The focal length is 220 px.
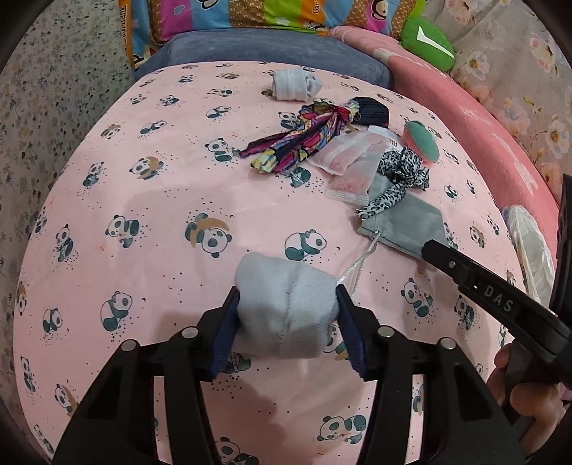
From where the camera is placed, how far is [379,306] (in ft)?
0.47

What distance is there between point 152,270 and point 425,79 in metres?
0.81

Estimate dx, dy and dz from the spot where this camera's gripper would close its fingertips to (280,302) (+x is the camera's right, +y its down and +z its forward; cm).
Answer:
(-0.3, -0.1, -2.7)

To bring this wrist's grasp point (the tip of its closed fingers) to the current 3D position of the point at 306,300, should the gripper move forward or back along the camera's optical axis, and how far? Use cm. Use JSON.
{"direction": "back", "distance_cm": 2.5}

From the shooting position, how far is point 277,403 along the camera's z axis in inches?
4.07

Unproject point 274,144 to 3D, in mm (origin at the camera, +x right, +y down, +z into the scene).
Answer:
(-11, -77, 183)

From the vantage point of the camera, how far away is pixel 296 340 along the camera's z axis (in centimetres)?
10.2

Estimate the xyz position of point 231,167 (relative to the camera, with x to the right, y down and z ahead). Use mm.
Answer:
(-48, -57, 185)

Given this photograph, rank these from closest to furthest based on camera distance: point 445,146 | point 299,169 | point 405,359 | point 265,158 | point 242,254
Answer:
point 405,359 → point 242,254 → point 265,158 → point 299,169 → point 445,146

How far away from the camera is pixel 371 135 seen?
21.0 centimetres

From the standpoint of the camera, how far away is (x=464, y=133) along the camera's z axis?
407mm

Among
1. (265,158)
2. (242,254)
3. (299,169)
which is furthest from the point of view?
(299,169)

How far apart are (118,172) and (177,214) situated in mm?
95

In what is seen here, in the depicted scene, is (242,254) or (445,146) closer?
(242,254)

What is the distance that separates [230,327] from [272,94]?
0.28m

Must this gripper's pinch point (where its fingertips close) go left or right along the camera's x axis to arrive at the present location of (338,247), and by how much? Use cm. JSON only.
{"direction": "right", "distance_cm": 3.9}

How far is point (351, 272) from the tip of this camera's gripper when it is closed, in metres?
0.05

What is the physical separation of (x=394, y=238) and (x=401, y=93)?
707mm

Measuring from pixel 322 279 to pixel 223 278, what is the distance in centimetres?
6.5

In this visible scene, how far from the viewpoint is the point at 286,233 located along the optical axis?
0.532 feet

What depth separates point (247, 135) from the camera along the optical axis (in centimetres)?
20.8

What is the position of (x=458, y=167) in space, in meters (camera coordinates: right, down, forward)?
(0.288, -0.109, 0.274)

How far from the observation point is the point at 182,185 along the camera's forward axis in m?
0.17

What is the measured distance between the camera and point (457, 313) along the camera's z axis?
0.15 metres

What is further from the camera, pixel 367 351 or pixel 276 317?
pixel 276 317

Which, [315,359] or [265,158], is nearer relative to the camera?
[315,359]
